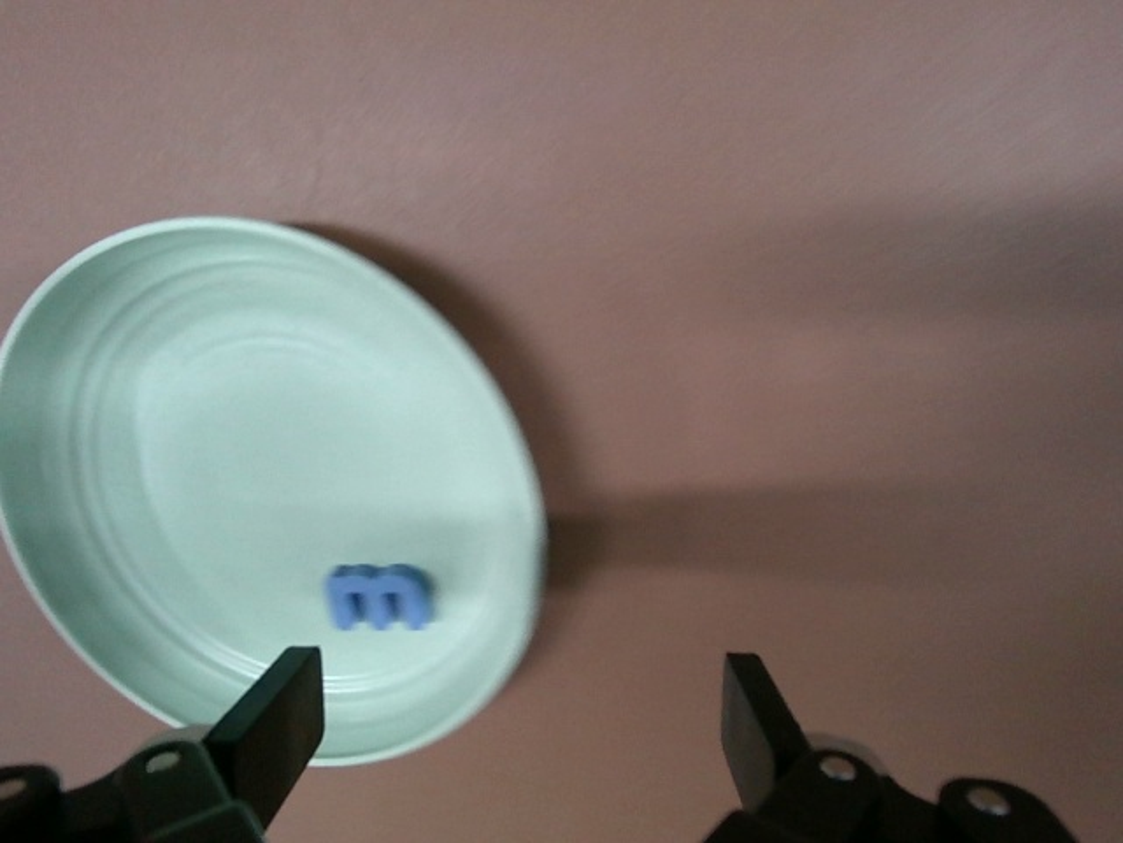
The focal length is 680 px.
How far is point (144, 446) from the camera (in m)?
0.25
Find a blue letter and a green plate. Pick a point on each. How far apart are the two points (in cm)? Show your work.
Blue letter: pixel (379, 598), depth ≈ 24.7 cm
Green plate: pixel (176, 441), depth ≈ 25.0 cm
Difference across the image ≈ 9.5 cm
Depth difference = 25.0 − 24.7 = 0.3 cm
Total distance = √(difference across the image² + depth difference²) = √(9.5² + 0.3²) = 9.5 cm
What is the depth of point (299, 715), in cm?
13.7
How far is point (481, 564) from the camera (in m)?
0.24
